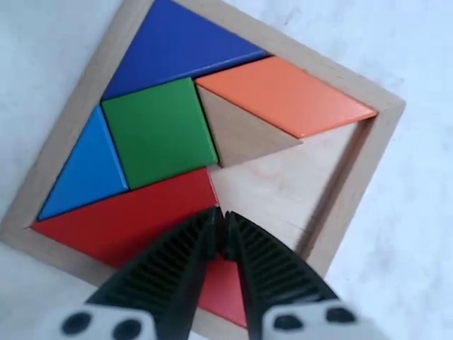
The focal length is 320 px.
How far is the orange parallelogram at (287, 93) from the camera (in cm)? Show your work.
Real span ≈ 2.8 cm
Edge pixels: (271, 124), (300, 69)
Apparent span = √((300 − 271)² + (124 − 69)²) = 62 px
Distance = focal length × real span / apparent span = 320 × 2.8 / 62 = 14.5 cm
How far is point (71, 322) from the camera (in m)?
0.072
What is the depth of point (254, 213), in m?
0.146
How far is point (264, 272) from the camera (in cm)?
9.4
